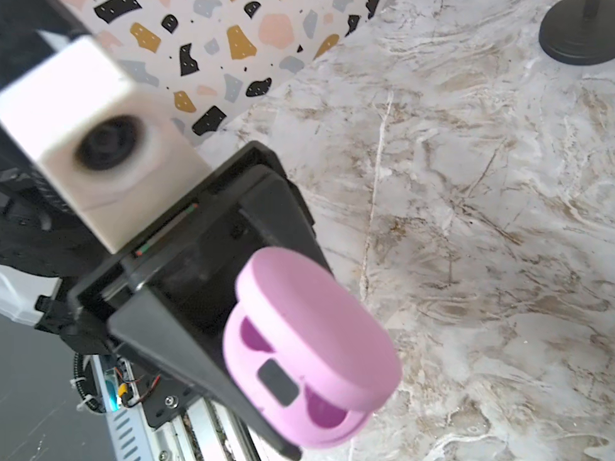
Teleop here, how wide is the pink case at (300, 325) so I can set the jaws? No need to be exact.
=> 5 cm
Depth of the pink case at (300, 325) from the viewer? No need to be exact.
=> 12 cm
